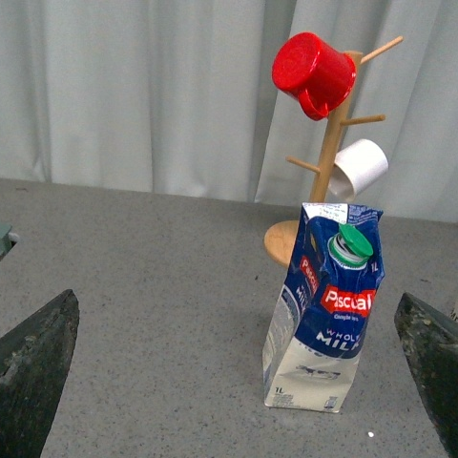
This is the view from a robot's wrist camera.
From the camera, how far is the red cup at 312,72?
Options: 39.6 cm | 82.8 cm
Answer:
39.6 cm
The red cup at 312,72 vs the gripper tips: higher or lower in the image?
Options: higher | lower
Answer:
higher
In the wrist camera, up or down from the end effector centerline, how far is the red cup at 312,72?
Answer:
Up: 1.6 cm.
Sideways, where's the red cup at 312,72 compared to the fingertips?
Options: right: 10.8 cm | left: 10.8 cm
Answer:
right: 10.8 cm
